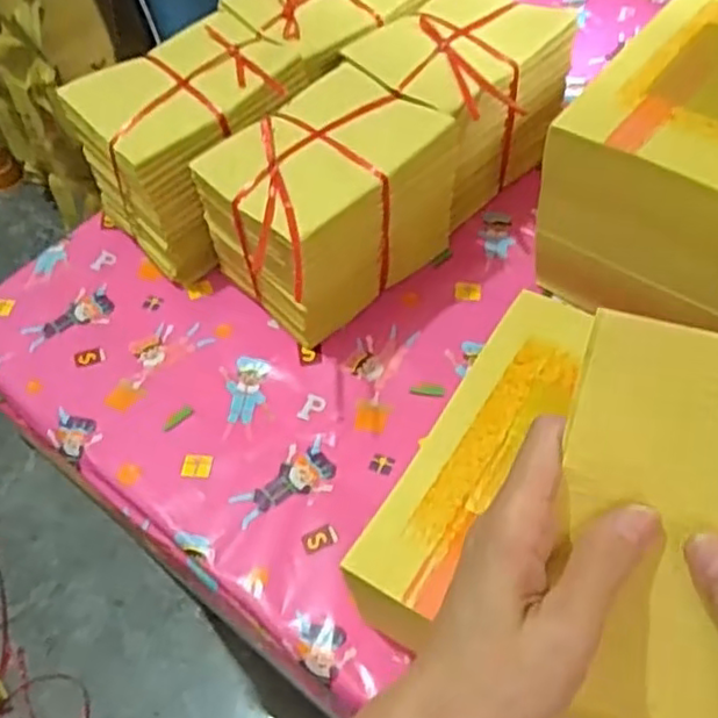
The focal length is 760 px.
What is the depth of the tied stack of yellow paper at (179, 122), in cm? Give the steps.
Endpoints: (94, 176), (306, 74)
Physical size ≈ 20.1 cm
Apparent size = √((306 - 94)² + (176 - 74)²) = 235 px
Depth = focal length · physical size / apparent size = 760 · 20.1 / 235 = 65.0 cm
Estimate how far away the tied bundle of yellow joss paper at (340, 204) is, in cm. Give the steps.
Endpoints: (226, 275), (447, 113)
Physical size ≈ 21.8 cm
Apparent size = √((447 - 226)² + (275 - 113)²) = 274 px
Depth = focal length · physical size / apparent size = 760 · 21.8 / 274 = 60.5 cm
